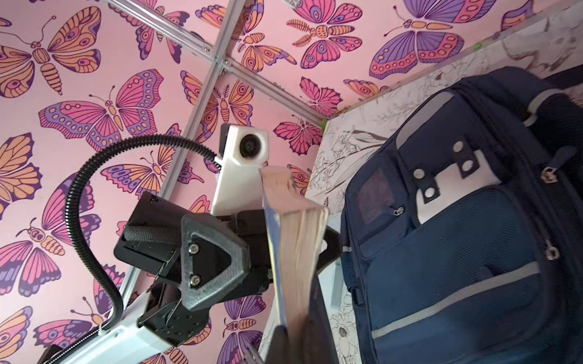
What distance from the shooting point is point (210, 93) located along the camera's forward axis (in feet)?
2.61

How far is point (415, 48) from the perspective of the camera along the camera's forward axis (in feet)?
1.86

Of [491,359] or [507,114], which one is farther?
[507,114]

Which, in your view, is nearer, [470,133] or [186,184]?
[470,133]

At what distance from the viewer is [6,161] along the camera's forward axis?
631mm

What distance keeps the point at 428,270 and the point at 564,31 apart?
353 millimetres

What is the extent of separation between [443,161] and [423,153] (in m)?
0.04

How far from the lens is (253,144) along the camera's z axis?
0.803ft

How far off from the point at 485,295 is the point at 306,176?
71.9 cm

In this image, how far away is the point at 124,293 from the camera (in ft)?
2.25

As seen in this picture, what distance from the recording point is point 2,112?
0.63m

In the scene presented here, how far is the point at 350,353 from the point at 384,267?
7.20 inches

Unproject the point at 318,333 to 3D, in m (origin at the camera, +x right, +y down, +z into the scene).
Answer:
(0.008, 0.045, 0.083)

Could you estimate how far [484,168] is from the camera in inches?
12.49

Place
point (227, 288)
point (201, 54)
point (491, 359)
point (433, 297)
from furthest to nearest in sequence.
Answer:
point (201, 54) > point (433, 297) > point (491, 359) > point (227, 288)

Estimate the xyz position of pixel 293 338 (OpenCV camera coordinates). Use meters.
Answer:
(0.001, 0.045, 0.082)

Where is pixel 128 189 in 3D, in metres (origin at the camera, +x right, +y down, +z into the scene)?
(-0.437, 0.019, 0.725)

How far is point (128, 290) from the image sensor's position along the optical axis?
0.69 metres

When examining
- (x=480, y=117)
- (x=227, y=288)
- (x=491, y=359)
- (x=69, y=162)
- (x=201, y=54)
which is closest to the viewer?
(x=227, y=288)

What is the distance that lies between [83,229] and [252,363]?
1.856ft

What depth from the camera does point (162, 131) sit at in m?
0.77

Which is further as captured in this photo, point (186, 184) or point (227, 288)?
point (186, 184)
